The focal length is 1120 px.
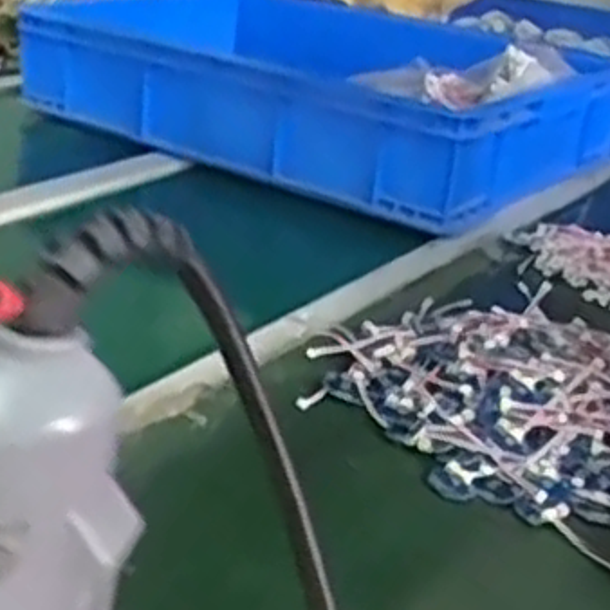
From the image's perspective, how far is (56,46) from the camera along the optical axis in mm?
1244

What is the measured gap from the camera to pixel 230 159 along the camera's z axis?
1144 mm

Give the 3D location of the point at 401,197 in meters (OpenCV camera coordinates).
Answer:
(0.090, -0.100, 1.048)

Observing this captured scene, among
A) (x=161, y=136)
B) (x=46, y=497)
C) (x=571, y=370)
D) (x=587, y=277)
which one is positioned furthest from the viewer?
(x=161, y=136)

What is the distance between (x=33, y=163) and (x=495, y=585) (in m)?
0.865

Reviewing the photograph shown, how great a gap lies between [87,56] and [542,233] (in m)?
0.537

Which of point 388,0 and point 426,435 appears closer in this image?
point 426,435

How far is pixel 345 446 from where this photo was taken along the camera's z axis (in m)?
0.693

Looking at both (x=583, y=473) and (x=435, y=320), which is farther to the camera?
(x=435, y=320)

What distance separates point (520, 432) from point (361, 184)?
0.428 m

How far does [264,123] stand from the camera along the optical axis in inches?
43.65

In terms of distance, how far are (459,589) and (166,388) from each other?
0.688ft

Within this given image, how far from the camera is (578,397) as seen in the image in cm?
71.0

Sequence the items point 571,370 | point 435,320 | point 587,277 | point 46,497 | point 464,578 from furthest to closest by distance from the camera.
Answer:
point 587,277 → point 435,320 → point 571,370 → point 464,578 → point 46,497

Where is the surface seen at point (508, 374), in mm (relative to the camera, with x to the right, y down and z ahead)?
(131, 45, 731)

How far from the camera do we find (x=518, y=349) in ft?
2.467

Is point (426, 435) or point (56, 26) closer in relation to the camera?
point (426, 435)

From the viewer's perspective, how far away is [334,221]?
1.116 m

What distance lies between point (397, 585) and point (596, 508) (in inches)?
4.83

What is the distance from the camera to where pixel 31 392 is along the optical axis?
6.65 inches

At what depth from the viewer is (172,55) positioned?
1.153m

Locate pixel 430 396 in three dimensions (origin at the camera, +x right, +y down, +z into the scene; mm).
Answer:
(80, 58, 722)

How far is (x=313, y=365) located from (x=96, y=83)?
596 mm
